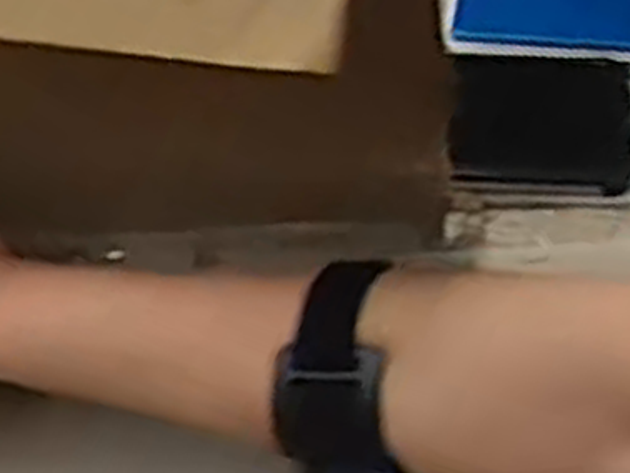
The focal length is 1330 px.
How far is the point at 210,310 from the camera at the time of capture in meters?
0.42

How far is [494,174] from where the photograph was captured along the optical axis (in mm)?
574

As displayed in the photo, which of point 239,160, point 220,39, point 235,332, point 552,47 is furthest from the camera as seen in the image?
point 552,47

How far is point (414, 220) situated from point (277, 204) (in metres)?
0.06

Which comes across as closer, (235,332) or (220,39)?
(220,39)

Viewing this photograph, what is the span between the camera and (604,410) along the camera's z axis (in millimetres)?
359

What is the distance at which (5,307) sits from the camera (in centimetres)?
43.8

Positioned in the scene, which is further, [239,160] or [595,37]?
[595,37]

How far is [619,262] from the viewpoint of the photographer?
559mm

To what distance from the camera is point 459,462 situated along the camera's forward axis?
1.246 ft

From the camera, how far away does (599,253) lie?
1.834 feet

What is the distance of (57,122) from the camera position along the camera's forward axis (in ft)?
1.81

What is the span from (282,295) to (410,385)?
0.06 m

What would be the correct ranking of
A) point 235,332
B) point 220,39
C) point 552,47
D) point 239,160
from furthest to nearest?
point 552,47, point 239,160, point 235,332, point 220,39

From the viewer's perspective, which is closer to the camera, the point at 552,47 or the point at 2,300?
the point at 2,300

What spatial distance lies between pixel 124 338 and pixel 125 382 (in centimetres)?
1.6

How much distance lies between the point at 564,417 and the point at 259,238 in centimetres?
23.9

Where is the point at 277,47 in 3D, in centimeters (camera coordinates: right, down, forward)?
(-1.0, -5.0, 35.2)

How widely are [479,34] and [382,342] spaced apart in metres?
0.28

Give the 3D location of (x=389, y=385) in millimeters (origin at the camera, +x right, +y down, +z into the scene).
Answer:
(21, 43, 381)

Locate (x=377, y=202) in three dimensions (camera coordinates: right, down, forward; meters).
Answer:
(0.026, -0.014, 0.562)

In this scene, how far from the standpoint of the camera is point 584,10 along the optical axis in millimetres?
638

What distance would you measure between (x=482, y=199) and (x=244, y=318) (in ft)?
0.60
